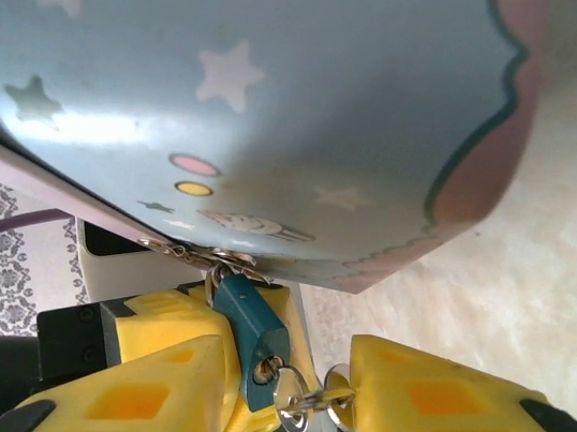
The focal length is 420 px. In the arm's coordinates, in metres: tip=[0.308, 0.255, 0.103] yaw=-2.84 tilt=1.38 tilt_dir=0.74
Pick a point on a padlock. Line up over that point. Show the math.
Padlock: pixel (260, 333)
Spot straight below the gripper: (288, 355)
Gap right in the image: about -0.006 m
Gap up in the image: about 0.000 m
Image right, in the arm's axes = (cos(yaw), sin(yaw)) = (cos(-2.84), sin(-2.84)) = (-0.955, -0.297)
Image up, in the arm's axes = (-sin(yaw), cos(yaw)) = (0.297, -0.955)
Move = gap right * image right + gap up * image up = -0.006 * (-0.955, -0.297) + 0.000 * (0.297, -0.955) = (0.006, 0.002) m
Target = tip + move = (0.308, 0.255) + (0.006, 0.002) = (0.314, 0.257) m
Distance to move = sqrt(0.006^2 + 0.002^2) = 0.006 m
Lined up already (within 0.02 m)? 0.006 < 0.02, so yes
